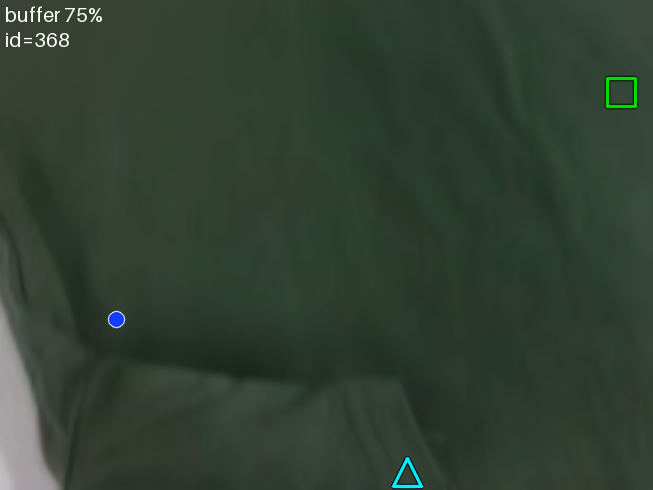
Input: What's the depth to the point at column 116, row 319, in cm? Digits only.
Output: 23.1
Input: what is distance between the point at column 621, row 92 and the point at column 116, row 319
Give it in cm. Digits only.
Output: 28.6
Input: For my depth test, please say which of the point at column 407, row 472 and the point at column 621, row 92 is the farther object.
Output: point at column 621, row 92
